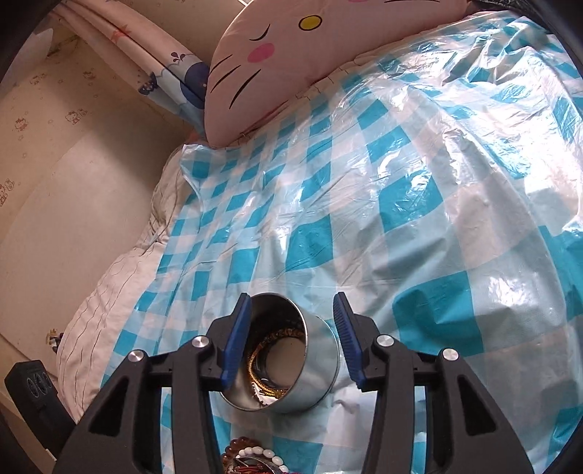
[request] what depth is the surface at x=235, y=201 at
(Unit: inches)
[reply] 19.2 in
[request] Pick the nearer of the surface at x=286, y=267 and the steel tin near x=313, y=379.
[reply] the steel tin near x=313, y=379
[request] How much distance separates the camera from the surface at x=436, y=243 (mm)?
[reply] 124 mm
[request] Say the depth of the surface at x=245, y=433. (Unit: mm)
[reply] 150 mm
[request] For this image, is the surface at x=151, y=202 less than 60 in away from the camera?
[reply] yep
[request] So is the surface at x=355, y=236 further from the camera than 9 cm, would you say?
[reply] yep
